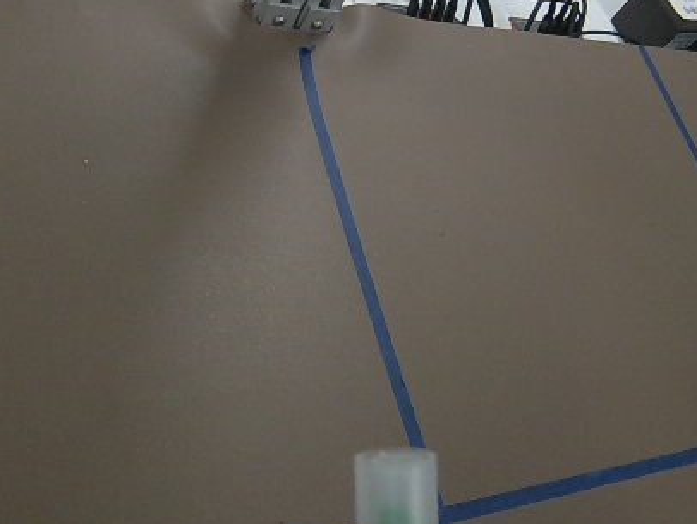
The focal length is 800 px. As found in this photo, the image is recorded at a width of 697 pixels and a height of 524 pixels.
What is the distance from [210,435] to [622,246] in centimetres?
38.3

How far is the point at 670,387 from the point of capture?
60.2 cm

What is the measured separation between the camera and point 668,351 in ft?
2.04

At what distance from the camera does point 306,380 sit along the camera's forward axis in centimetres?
48.4

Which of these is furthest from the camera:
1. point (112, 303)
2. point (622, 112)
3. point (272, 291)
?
point (622, 112)

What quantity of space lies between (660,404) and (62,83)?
475 mm

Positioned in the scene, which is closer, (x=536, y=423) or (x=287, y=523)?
(x=287, y=523)

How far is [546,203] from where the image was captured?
0.64m

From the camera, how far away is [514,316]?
0.57 metres

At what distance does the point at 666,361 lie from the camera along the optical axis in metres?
0.61

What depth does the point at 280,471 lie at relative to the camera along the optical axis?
451 millimetres

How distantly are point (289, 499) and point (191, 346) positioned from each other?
0.10 metres

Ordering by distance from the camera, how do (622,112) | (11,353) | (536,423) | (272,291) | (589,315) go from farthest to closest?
(622,112)
(589,315)
(536,423)
(272,291)
(11,353)

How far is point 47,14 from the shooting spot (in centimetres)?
53.1

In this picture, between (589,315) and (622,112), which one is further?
(622,112)

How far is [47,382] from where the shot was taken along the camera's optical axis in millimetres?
422

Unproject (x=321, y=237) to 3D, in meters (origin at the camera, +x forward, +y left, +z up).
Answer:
(0.536, 0.018, 0.016)

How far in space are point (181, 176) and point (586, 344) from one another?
314 mm

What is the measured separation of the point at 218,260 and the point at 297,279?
52mm

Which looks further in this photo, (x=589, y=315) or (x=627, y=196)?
(x=627, y=196)

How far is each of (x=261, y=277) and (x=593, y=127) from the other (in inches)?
14.61

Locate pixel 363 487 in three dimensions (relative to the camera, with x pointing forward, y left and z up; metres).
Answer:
(0.162, -0.003, -0.045)

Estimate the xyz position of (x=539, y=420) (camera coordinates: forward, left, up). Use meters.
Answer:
(0.540, -0.128, -0.105)
